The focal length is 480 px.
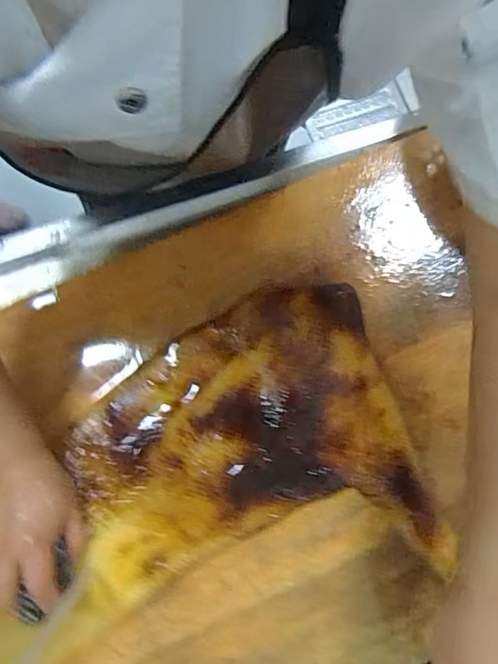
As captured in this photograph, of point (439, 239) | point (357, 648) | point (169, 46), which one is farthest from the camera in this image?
point (439, 239)

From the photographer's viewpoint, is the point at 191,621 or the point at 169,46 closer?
the point at 169,46

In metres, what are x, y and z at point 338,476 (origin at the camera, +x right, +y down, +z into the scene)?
(0.081, 0.131, 0.438)

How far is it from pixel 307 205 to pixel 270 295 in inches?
4.35

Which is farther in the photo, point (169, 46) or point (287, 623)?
point (287, 623)

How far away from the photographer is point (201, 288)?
1.576ft

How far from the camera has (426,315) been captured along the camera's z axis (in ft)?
1.578

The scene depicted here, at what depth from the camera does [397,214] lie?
49.0cm

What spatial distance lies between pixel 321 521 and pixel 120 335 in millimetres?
254

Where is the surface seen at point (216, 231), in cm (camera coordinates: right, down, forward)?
(-3.4, -10.3, 49.6)

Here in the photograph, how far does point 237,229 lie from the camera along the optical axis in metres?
0.495

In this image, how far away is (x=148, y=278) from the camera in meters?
0.482

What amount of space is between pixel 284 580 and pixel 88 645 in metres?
0.173

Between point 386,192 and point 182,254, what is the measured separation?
220 mm

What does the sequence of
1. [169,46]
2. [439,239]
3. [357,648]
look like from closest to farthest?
[169,46], [357,648], [439,239]

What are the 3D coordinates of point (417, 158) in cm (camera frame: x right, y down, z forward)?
(17.9, -18.4, 51.4)

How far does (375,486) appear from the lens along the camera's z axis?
436mm

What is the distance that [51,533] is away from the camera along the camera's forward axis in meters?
0.391

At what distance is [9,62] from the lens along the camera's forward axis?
22.7 cm

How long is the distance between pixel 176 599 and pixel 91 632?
2.95 inches

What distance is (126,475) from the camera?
436 millimetres

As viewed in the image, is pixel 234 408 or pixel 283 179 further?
pixel 283 179

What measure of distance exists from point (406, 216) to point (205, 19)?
34.1 centimetres
